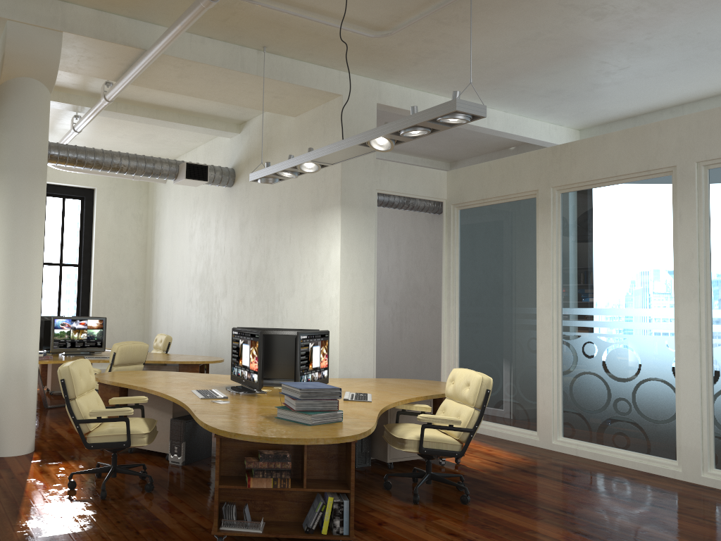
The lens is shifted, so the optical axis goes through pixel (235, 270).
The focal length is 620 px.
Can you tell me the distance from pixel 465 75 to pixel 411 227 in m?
5.63

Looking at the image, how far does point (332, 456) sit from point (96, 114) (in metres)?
5.93

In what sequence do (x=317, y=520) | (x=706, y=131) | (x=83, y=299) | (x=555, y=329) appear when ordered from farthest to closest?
1. (x=83, y=299)
2. (x=555, y=329)
3. (x=706, y=131)
4. (x=317, y=520)

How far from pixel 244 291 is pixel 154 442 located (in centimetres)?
394

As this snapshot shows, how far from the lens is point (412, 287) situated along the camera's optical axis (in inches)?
511

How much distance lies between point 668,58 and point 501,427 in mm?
4653

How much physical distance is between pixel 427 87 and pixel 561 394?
4.13m

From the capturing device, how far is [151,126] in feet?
33.8

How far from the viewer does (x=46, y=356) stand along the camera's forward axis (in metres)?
8.21

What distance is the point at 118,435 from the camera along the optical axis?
4.80 m

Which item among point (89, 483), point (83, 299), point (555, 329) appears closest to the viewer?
point (89, 483)

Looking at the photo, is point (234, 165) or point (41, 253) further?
point (234, 165)

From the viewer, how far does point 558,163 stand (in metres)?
7.04

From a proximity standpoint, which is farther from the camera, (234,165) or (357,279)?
(234,165)

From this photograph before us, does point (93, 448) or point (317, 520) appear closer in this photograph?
point (317, 520)

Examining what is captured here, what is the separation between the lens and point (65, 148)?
8.88 m

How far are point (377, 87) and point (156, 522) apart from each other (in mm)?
5970

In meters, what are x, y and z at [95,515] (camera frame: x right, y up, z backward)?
(-0.98, -1.72, -4.37)

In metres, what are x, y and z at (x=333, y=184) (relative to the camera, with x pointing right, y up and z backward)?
(1.22, 1.07, -7.78)

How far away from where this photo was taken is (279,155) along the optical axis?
8969 millimetres

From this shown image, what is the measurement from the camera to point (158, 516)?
4.39 metres

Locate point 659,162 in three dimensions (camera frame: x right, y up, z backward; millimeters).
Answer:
(4129, 1054, -6086)

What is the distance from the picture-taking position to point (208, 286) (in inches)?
426
